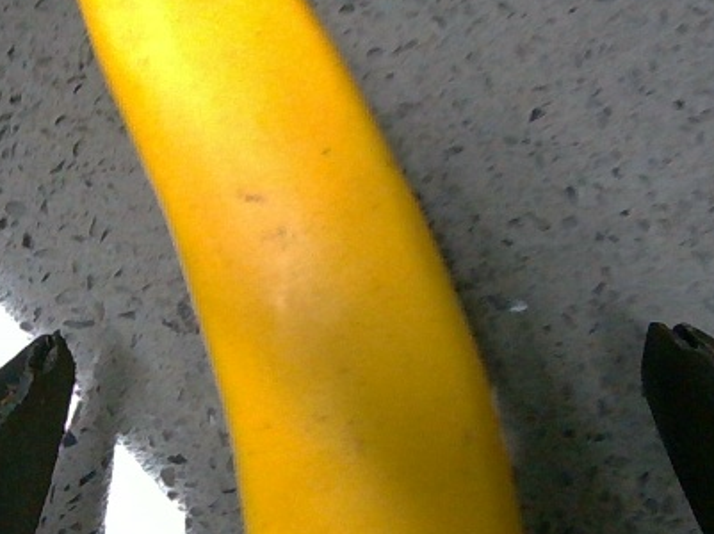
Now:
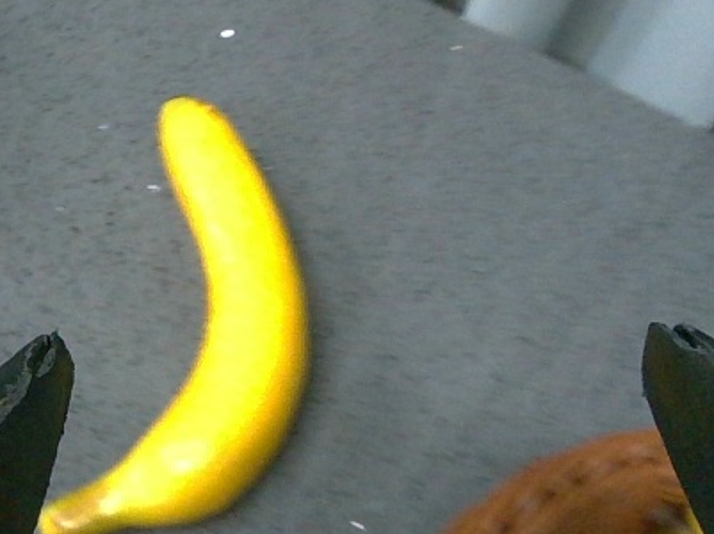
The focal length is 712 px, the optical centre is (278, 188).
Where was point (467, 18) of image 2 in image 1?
out of view
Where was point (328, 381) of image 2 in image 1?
out of view
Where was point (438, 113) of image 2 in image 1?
out of view
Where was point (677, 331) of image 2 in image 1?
on the gripper
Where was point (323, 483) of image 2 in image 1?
out of view
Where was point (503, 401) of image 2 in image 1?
out of view
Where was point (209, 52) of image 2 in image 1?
out of view
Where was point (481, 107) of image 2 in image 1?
out of view
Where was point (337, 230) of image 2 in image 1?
out of view
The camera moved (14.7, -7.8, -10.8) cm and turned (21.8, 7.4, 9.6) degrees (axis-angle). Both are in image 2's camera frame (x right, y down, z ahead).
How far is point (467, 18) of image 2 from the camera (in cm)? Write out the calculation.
In image 1: out of view, so can't triangulate
Estimated depth ≈ 43.6 cm
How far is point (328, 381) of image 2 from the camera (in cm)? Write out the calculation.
In image 1: out of view, so can't triangulate
Estimated depth ≈ 27.9 cm
